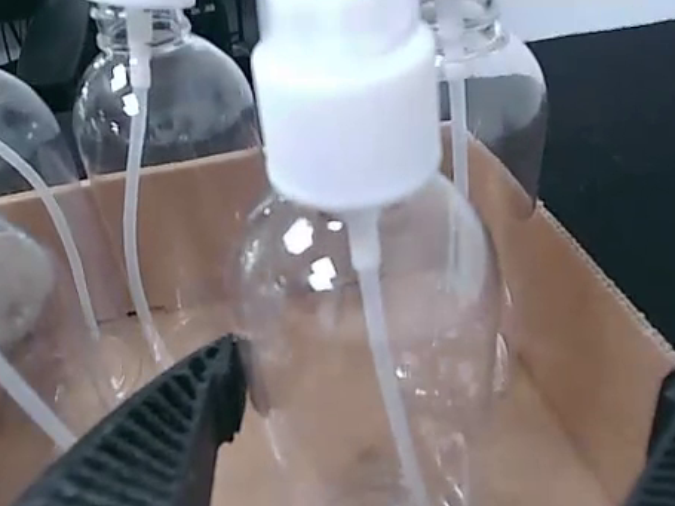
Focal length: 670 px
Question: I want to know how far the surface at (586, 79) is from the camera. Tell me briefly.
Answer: About 304 millimeters.

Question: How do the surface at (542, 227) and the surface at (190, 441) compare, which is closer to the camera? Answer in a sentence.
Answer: It's the surface at (190, 441).

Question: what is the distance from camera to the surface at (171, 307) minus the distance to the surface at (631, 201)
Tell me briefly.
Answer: -38 millimeters.

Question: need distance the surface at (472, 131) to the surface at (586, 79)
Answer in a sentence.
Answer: My estimate is 183 millimeters.

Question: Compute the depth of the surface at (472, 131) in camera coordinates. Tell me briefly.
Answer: 149 millimeters from the camera.

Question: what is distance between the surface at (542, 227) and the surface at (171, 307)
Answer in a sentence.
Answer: It's about 108 millimeters.

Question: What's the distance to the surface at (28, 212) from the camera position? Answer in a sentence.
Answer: The camera is 170 millimeters from the surface at (28, 212).

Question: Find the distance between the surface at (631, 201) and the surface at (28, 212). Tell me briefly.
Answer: Around 193 millimeters.

